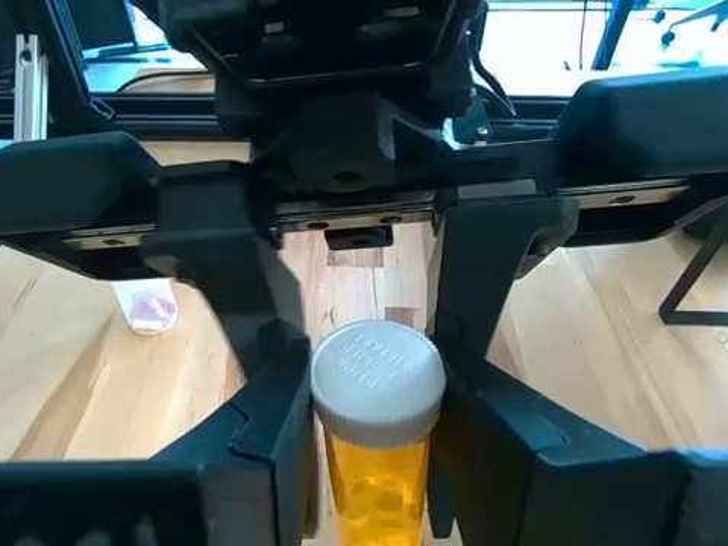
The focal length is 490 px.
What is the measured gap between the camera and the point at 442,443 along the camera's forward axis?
9.2 cm

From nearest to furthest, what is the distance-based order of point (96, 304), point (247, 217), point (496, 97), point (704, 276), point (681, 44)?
1. point (247, 217)
2. point (96, 304)
3. point (704, 276)
4. point (496, 97)
5. point (681, 44)

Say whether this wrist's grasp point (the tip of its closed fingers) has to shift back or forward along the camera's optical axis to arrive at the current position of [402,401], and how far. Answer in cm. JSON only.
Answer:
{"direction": "back", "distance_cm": 2.2}

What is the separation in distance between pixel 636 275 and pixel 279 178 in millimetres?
343

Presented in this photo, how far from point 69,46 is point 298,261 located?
30.8 centimetres

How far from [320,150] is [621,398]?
27.4cm

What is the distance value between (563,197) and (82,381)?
295 mm

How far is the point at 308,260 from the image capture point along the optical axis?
381mm

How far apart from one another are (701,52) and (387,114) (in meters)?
3.44

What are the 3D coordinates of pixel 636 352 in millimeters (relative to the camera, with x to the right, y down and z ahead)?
(175, 52, 330)

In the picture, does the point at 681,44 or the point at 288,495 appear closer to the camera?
the point at 288,495

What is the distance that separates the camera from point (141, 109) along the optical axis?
51.9cm

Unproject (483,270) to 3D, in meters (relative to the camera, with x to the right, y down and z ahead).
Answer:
(0.031, -0.001, 0.132)

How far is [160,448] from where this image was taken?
26.7 centimetres

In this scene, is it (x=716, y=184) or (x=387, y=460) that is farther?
(x=716, y=184)

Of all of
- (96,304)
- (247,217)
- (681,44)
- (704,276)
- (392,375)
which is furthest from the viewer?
(681,44)

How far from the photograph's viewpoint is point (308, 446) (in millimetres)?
88

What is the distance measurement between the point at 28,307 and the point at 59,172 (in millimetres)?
288

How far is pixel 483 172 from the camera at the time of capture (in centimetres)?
12.6

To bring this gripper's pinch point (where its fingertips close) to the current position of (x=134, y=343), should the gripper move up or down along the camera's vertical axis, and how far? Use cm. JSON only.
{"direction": "down", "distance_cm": 2.8}

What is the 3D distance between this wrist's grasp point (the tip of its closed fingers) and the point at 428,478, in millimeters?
30

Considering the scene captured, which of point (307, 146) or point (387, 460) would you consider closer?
point (387, 460)

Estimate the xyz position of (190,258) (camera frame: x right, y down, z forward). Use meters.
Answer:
(-0.043, -0.004, 0.117)

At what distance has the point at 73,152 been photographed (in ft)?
0.36

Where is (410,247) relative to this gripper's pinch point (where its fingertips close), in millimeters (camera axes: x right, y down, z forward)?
(34, -39, 286)

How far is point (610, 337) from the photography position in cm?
33.8

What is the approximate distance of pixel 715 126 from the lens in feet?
0.34
